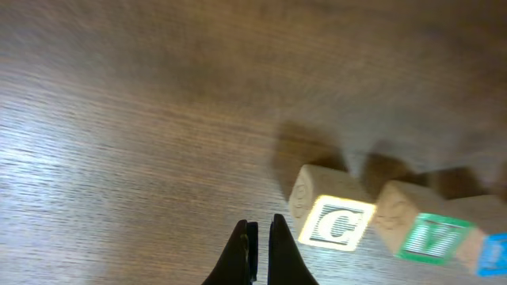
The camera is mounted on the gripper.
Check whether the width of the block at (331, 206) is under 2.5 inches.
yep
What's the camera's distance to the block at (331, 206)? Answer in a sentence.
The camera sees the block at (331, 206) at a depth of 4.7 inches.
